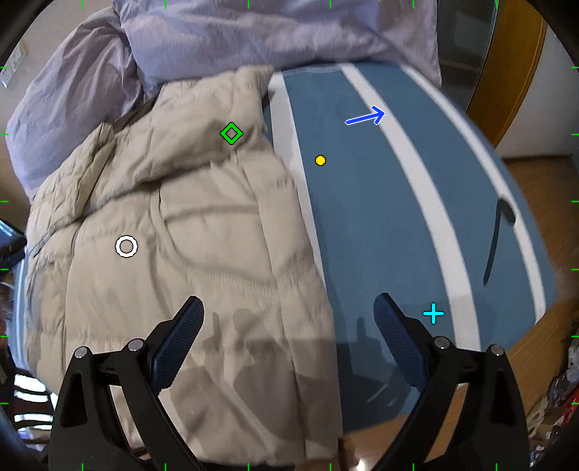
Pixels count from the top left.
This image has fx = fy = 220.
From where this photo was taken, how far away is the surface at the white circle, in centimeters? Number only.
15.9
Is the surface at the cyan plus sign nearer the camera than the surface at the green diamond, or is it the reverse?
surface at the cyan plus sign
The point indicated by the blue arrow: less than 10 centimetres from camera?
no
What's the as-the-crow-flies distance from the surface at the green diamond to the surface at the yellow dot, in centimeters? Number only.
9.4
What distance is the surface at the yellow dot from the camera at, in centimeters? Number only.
22.0
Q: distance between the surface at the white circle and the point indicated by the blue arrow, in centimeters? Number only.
32.8
